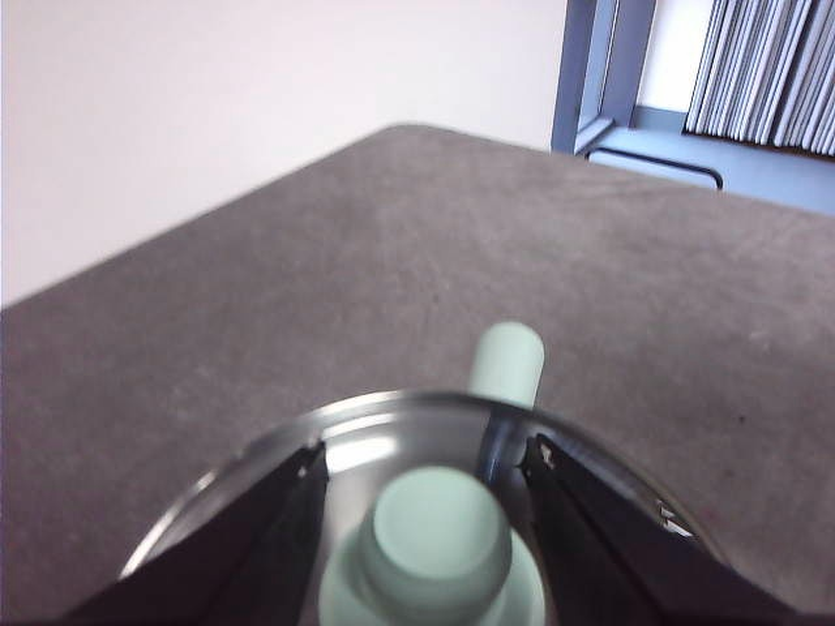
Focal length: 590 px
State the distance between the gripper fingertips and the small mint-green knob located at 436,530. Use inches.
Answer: 0.6 in.
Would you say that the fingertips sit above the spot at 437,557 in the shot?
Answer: Yes.
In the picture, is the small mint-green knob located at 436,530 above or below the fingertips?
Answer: Below.
